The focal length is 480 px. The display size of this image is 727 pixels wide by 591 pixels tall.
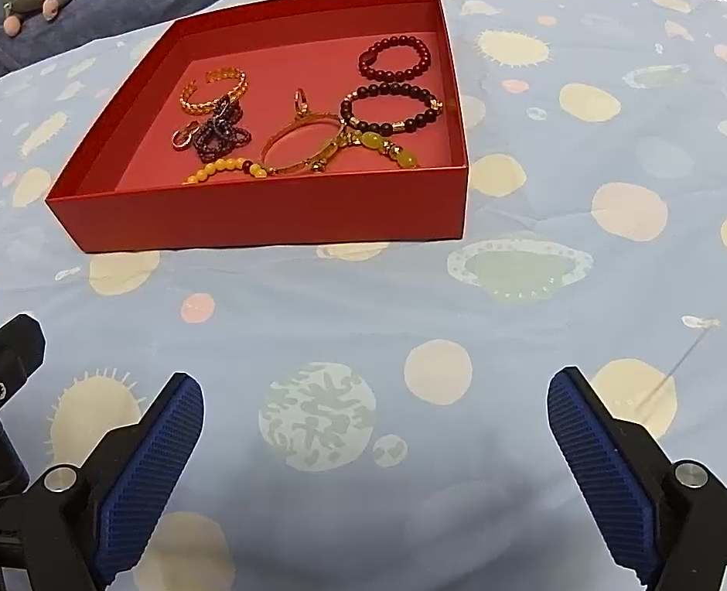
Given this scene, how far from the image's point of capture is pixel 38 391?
0.226m

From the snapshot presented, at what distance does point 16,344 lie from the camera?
0.401 ft

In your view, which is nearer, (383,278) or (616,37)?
(383,278)

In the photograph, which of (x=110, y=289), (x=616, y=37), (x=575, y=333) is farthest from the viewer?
(x=616, y=37)

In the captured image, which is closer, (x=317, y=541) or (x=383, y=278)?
(x=317, y=541)

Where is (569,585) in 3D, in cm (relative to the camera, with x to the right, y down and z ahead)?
(7.7, 11.3, 14.7)

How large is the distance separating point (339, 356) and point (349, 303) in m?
0.028

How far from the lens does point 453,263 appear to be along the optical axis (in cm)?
23.8

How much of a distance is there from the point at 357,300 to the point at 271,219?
0.198ft

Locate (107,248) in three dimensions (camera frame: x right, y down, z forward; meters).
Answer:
(-0.162, -0.026, 0.271)

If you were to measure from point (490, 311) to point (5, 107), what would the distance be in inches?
24.75

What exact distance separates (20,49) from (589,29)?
121.0 cm

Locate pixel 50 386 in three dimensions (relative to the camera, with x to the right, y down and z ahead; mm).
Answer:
(-177, 55, 227)

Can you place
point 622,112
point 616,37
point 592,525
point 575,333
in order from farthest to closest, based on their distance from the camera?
point 616,37 → point 622,112 → point 575,333 → point 592,525

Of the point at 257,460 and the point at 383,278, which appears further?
the point at 383,278

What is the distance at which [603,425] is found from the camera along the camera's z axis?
84 millimetres

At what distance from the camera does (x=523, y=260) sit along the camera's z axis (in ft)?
0.761

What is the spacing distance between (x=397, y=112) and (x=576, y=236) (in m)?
0.150

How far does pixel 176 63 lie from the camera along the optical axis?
1.240 ft

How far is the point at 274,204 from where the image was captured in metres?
0.229

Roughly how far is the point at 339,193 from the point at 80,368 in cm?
17.2

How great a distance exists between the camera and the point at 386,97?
1.058 ft

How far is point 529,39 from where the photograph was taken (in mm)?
351
